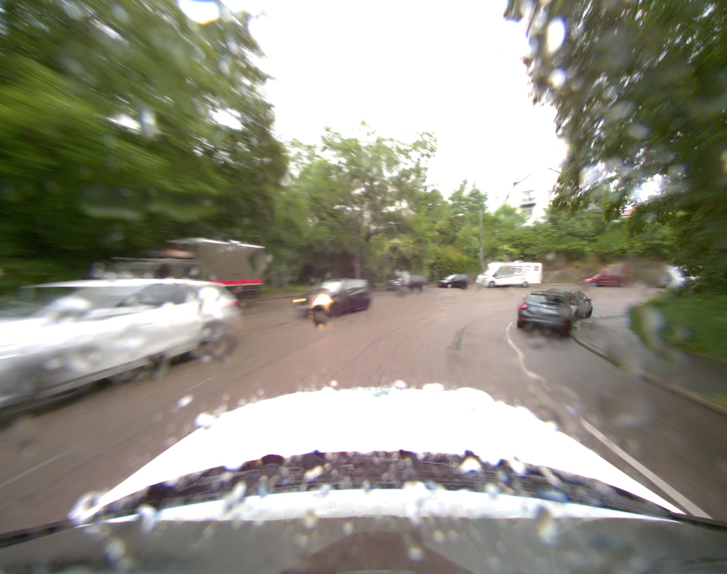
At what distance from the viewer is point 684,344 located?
265 inches

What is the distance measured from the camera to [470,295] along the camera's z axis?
22742 mm

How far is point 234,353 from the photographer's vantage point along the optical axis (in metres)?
5.80

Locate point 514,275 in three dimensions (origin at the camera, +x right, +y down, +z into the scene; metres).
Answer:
(16.29, -1.15, 30.39)

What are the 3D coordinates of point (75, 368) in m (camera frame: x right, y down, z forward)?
(-3.73, 1.05, 3.47)

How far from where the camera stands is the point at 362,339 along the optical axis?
706 centimetres

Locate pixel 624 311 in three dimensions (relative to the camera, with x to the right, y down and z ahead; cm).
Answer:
(1675, 169, 1780)

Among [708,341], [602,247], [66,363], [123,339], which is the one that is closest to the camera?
[66,363]

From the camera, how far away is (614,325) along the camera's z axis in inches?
435

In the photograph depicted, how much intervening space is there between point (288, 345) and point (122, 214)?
9.55 metres

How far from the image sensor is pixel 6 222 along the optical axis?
9.57 m

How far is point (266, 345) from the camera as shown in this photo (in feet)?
20.3

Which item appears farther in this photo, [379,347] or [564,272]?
[564,272]

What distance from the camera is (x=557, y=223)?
4010 centimetres

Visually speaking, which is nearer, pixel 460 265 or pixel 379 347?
pixel 379 347

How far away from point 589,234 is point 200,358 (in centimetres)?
4666

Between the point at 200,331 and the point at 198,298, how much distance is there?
654mm

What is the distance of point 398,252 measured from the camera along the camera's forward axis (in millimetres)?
32212

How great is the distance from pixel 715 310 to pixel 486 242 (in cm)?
3399

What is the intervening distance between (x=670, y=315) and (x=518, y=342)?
381 cm

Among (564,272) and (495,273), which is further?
(564,272)

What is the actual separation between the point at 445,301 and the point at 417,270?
13.8 m

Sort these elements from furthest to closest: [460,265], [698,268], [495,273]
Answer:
1. [460,265]
2. [495,273]
3. [698,268]
